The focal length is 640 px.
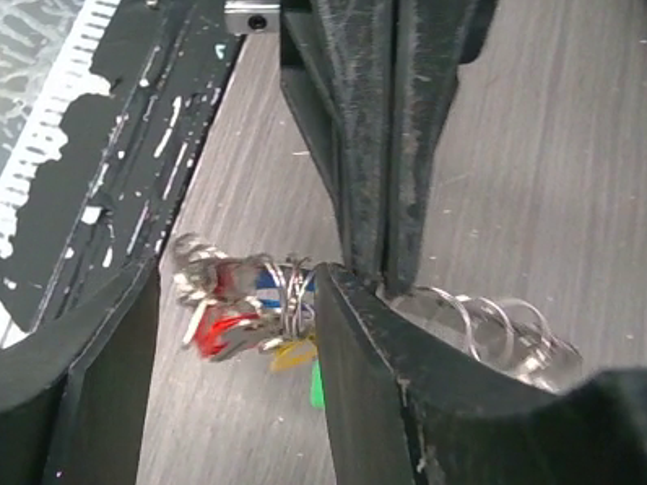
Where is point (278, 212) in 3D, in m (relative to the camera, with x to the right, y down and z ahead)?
(-0.031, -0.021, 0.440)

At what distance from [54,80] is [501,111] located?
1.086 feet

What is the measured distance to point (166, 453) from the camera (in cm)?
39.1

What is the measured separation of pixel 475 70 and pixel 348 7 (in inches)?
14.72

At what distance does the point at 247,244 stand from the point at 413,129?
0.30 meters

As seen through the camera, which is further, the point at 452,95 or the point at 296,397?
the point at 296,397

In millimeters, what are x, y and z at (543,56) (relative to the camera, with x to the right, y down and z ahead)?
(164, -140, 492)

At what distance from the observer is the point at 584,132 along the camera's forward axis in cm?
47.6

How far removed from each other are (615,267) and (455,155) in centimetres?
12.7

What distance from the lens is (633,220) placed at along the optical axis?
1.509 feet

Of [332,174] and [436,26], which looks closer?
[436,26]

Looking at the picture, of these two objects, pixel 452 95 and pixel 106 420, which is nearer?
pixel 106 420

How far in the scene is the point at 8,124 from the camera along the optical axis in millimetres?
438

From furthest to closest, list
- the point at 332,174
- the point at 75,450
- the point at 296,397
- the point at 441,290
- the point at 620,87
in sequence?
the point at 620,87, the point at 441,290, the point at 296,397, the point at 332,174, the point at 75,450

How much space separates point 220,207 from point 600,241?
0.846 feet

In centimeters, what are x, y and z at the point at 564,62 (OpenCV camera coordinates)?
(17.9, -13.5, 49.2)

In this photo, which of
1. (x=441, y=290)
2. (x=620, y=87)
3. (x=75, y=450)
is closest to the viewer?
(x=75, y=450)

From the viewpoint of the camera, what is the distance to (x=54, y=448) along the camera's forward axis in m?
0.06

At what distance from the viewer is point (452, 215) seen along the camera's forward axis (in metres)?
0.45

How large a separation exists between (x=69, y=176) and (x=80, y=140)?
0.03 metres

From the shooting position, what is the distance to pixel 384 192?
0.483 ft

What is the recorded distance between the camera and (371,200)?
0.14m

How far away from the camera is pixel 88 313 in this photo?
107 millimetres
